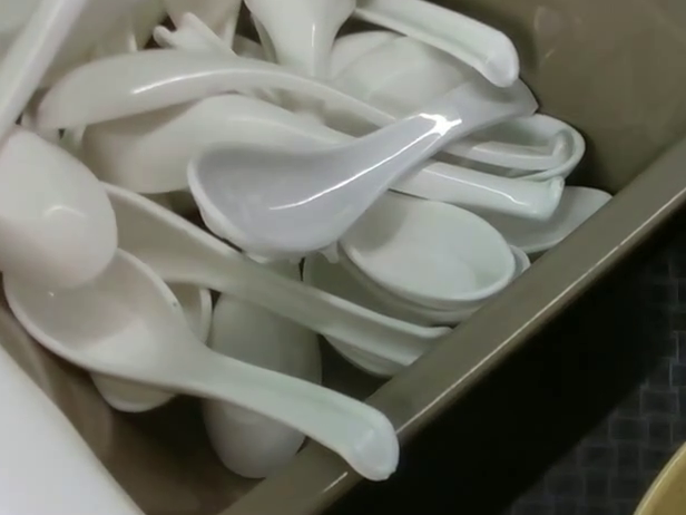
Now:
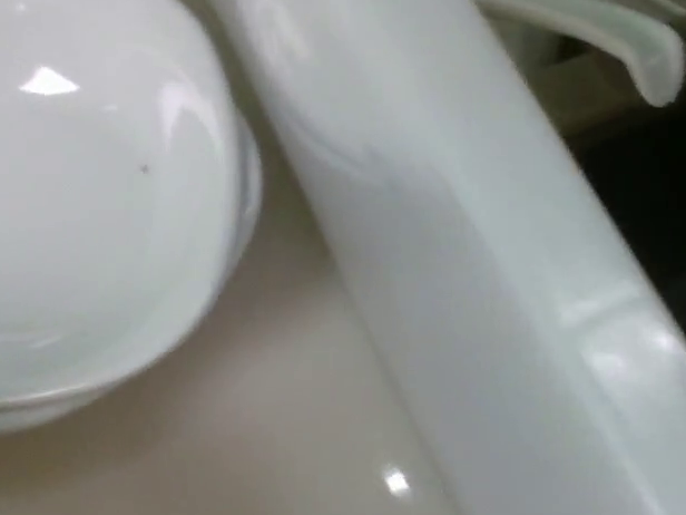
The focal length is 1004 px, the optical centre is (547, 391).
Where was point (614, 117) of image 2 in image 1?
[343, 495]
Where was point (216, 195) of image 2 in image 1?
out of view
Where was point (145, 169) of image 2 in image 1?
out of view
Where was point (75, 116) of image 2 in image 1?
out of view
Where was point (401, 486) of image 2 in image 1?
out of view
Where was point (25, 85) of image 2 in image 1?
out of view
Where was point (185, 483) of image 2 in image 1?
out of view
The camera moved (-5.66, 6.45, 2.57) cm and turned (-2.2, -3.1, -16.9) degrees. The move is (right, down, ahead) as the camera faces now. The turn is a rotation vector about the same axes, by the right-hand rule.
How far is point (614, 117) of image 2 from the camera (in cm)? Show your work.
Same point in image 1: (343, 495)
Lens distortion: small
With the camera's turn undone = (343, 495) rotated by (2.2, 3.1, 16.9) degrees = (383, 401)
Parallax in y = 401 - 117 = 284 px
Pixels from centre = 401 - 391 = 10 px
Depth = (focal length × move down - pixels from centre × move ahead) / parallax = (1004 × 6.45 - 10 × 2.57) / 284 = (6475.8 - 25.7) / 284 = 6450.1 / 284 = 22.7 cm
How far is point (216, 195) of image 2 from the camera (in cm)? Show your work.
Same point in image 1: out of view, so can't triangulate
Depth by eye ≈ 27.0 cm
